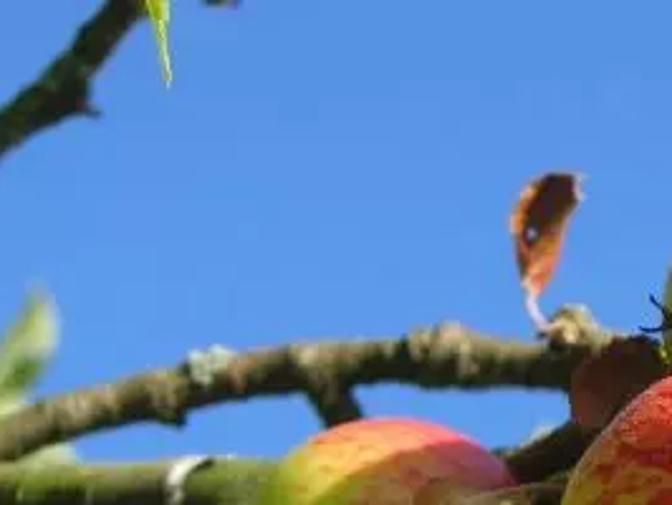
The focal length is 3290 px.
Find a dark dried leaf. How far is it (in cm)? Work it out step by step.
Position in the image: (541, 231)
Edges: (531, 316), (554, 172)
Span in the image = √((554 − 531)² + (316 − 172)²) = 146 px
Physical span ≈ 3.1 cm
Distance = focal length × physical span / span in the image = 3290 × 3.1 / 146 = 69.9 cm
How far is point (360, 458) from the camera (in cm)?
60.6
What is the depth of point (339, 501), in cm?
59.7
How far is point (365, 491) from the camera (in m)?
0.598
